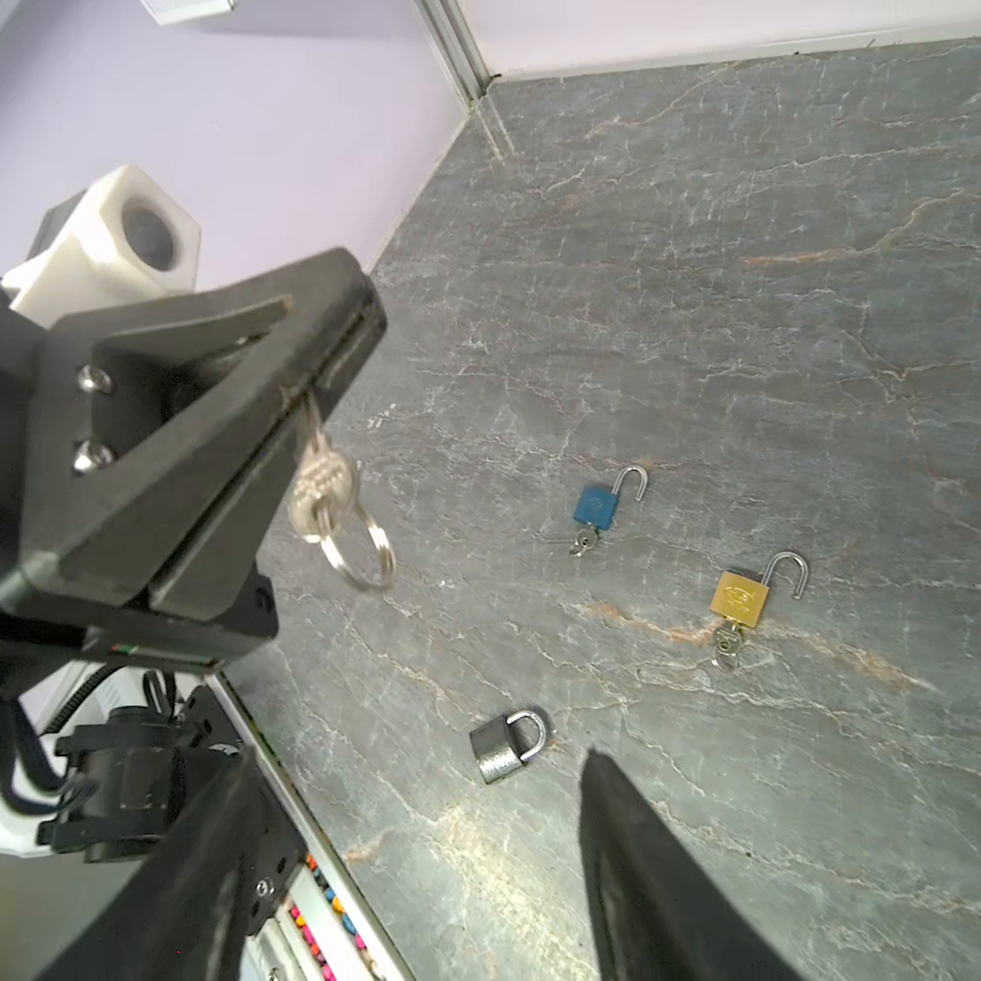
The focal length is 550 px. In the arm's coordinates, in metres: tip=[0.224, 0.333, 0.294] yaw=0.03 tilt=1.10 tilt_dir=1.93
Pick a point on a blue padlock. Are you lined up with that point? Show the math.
Blue padlock: at (598, 505)
Spot straight below the gripper: (691, 805)
Gap right in the image ≈ -0.016 m
Gap up in the image ≈ 0.173 m
Image right, in the arm's axes = (cos(yaw), sin(yaw)) = (cos(0.03), sin(0.03)) = (1.000, 0.030)
Image up, in the arm's axes = (-sin(yaw), cos(yaw)) = (-0.030, 1.000)
Move = gap right * image right + gap up * image up = -0.016 * (1.000, 0.030) + 0.173 * (-0.030, 1.000) = (-0.021, 0.173) m
New position = tip + move = (0.224, 0.333) + (-0.021, 0.173) = (0.203, 0.506) m
Length of the move = sqrt((-0.021)^2 + 0.173^2) = 0.174 m
Lined up (within 0.02 m)? 0.174 >= 0.02, so no
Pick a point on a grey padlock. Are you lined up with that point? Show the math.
Grey padlock: at (504, 748)
Spot straight below the gripper: (691, 805)
Gap right in the image ≈ -0.102 m
Gap up in the image ≈ 0.032 m
Image right, in the arm's axes = (cos(yaw), sin(yaw)) = (cos(0.03), sin(0.03)) = (1.000, 0.030)
Image up, in the arm's axes = (-sin(yaw), cos(yaw)) = (-0.030, 1.000)
Move = gap right * image right + gap up * image up = -0.102 * (1.000, 0.030) + 0.032 * (-0.030, 1.000) = (-0.103, 0.029) m
New position = tip + move = (0.224, 0.333) + (-0.103, 0.029) = (0.121, 0.362) m
Length of the move = sqrt((-0.103)^2 + 0.029^2) = 0.107 m
Lined up (within 0.02 m)? 0.107 >= 0.02, so no
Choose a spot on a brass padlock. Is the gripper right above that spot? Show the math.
Brass padlock: at (739, 597)
Spot straight below the gripper: (691, 805)
Gap right in the image ≈ 0.052 m
Gap up in the image ≈ 0.098 m
Image right, in the arm's axes = (cos(yaw), sin(yaw)) = (cos(0.03), sin(0.03)) = (1.000, 0.030)
Image up, in the arm's axes = (-sin(yaw), cos(yaw)) = (-0.030, 1.000)
Move = gap right * image right + gap up * image up = 0.052 * (1.000, 0.030) + 0.098 * (-0.030, 1.000) = (0.049, 0.100) m
New position = tip + move = (0.224, 0.333) + (0.049, 0.100) = (0.273, 0.433) m
Length of the move = sqrt(0.049^2 + 0.100^2) = 0.111 m
Lined up (within 0.02 m)? 0.111 >= 0.02, so no
